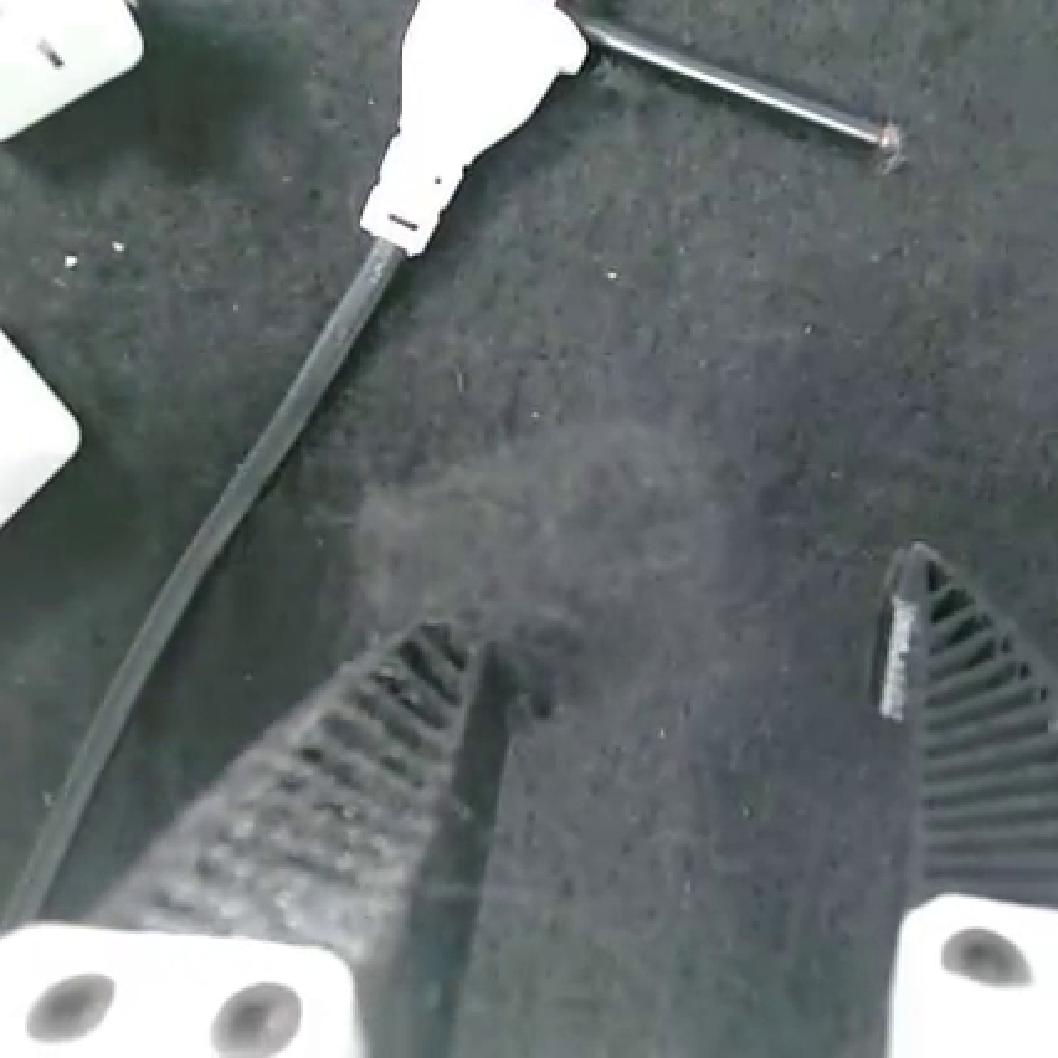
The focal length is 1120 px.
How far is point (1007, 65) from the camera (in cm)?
15.8
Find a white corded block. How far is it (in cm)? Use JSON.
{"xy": [1, 21], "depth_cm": 15.1}
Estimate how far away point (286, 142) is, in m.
0.170
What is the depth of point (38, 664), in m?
0.172
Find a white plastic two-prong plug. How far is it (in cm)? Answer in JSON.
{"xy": [488, 45], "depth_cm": 15.7}
